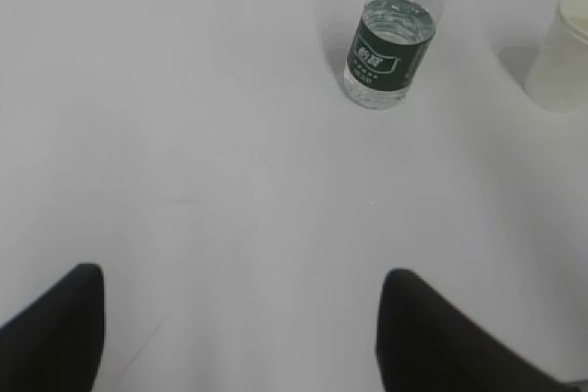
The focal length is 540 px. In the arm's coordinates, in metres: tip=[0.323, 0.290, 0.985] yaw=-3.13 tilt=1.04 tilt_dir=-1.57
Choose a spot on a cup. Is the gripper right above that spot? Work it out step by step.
Cup: at (560, 70)
Spot straight below the gripper: below the image
Error right in the image: about 0.269 m
Error up in the image: about 0.290 m
Image right, in the arm's axes = (cos(yaw), sin(yaw)) = (cos(-3.13), sin(-3.13)) = (-1.000, -0.012)
Image up, in the arm's axes = (-sin(yaw), cos(yaw)) = (0.012, -1.000)
Move = error right * image right + error up * image up = 0.269 * (-1.000, -0.012) + 0.290 * (0.012, -1.000) = (-0.266, -0.293) m
Goal = tip + move = (0.323, 0.290) + (-0.266, -0.293) = (0.057, -0.003) m
Length of the move = sqrt((-0.266)^2 + (-0.293)^2) = 0.396 m
Lined up (within 0.02 m)? 0.396 >= 0.02, so no
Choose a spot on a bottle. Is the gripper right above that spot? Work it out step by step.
Bottle: at (393, 36)
Spot straight below the gripper: below the image
Error right in the image: about 0.116 m
Error up in the image: about 0.273 m
Image right, in the arm's axes = (cos(yaw), sin(yaw)) = (cos(-3.13), sin(-3.13)) = (-1.000, -0.012)
Image up, in the arm's axes = (-sin(yaw), cos(yaw)) = (0.012, -1.000)
Move = error right * image right + error up * image up = 0.116 * (-1.000, -0.012) + 0.273 * (0.012, -1.000) = (-0.113, -0.274) m
Goal = tip + move = (0.323, 0.290) + (-0.113, -0.274) = (0.210, 0.016) m
Length of the move = sqrt((-0.113)^2 + (-0.274)^2) = 0.296 m
Lined up (within 0.02 m)? 0.296 >= 0.02, so no
